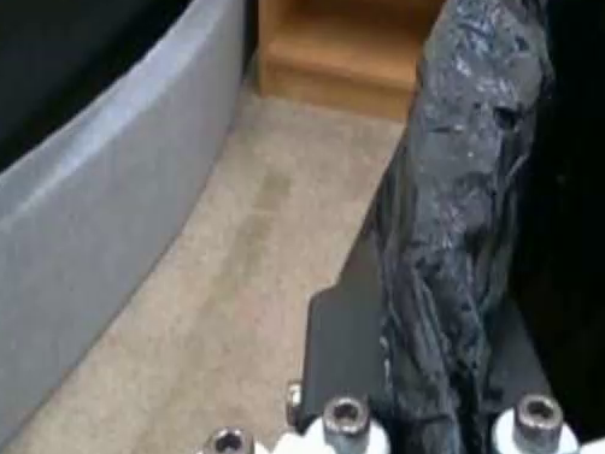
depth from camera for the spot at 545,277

208 mm

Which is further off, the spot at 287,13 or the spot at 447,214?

the spot at 287,13

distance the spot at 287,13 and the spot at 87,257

668 mm

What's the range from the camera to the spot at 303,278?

794 mm

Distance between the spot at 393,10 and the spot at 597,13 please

1176 mm

